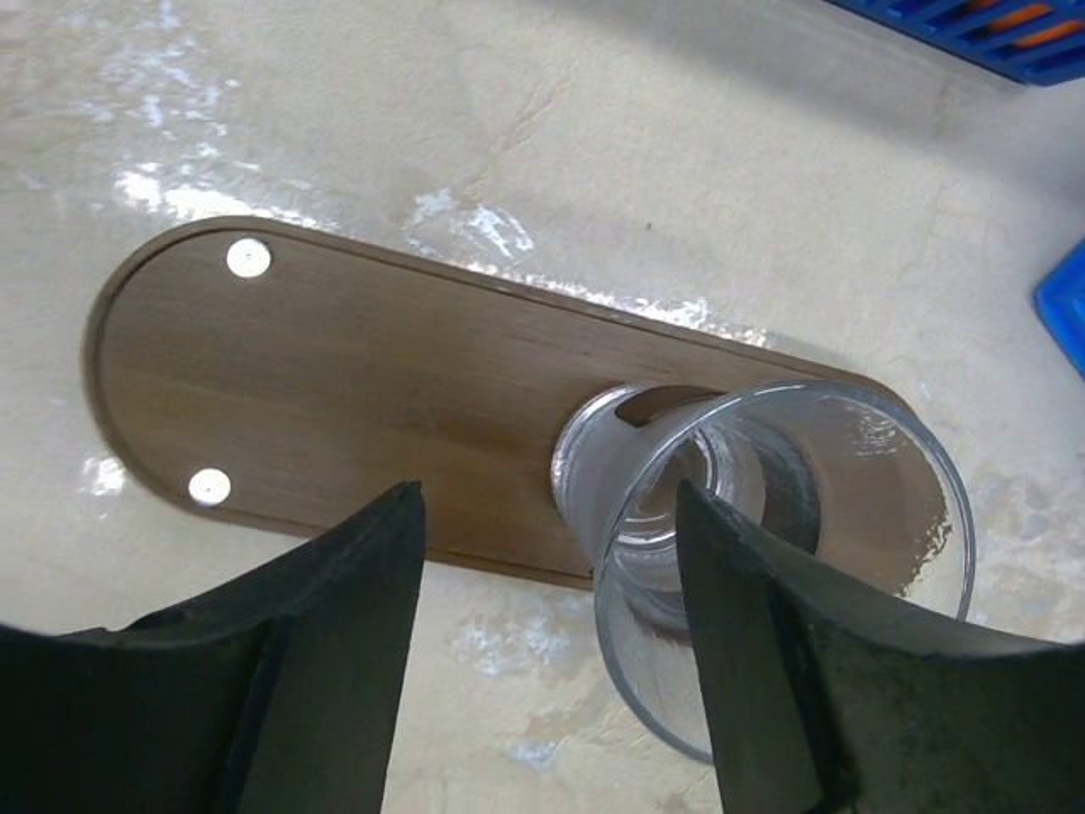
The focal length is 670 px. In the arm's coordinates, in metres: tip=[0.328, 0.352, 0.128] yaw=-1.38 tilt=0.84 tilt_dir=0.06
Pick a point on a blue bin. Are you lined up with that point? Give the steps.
Blue bin: at (1029, 41)
Spot straight below the gripper: (516, 457)
Offset right in the image ~ 0.186 m
Offset up in the image ~ 0.152 m
Image right, in the arm's axes = (cos(yaw), sin(yaw)) = (cos(-1.38), sin(-1.38)) = (0.190, -0.982)
Image up, in the arm's axes = (-sin(yaw), cos(yaw)) = (0.982, 0.190)
Move = offset right * image right + offset up * image up = 0.186 * (0.190, -0.982) + 0.152 * (0.982, 0.190) = (0.185, -0.154) m
Target = tip + move = (0.328, 0.352) + (0.185, -0.154) = (0.513, 0.198) m
Distance to move = sqrt(0.185**2 + (-0.154)**2) = 0.241 m
Lined up (within 0.02 m)? 0.241 >= 0.02, so no
